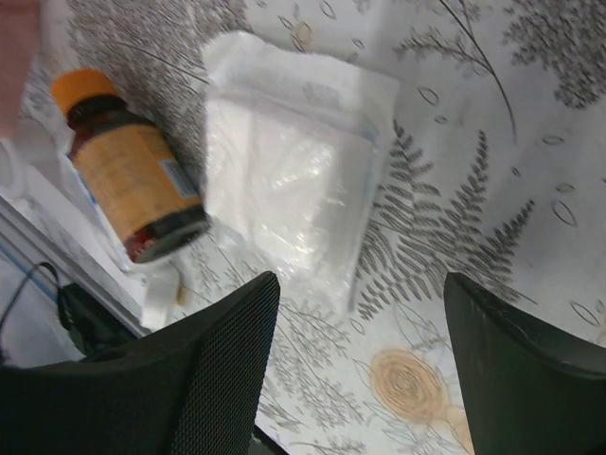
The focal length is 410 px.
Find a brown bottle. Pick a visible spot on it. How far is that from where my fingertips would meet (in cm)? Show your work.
Where the fingertips would meet: pixel (361, 282), depth ≈ 14.9 cm
Brown bottle: pixel (146, 198), depth ≈ 19.2 cm
Forward = object depth − fingertip depth = 19.2 − 14.9 = 4.3 cm
Right of the fingertips ≈ -10.2 cm
Down from the fingertips ≈ -3.4 cm
Total distance = √(forward² + right² + down²) = √(4.3² + (-10.2)² + (-3.4)²) = 11.6 cm
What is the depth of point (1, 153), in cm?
28.3
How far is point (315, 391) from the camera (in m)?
0.226
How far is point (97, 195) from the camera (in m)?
0.198
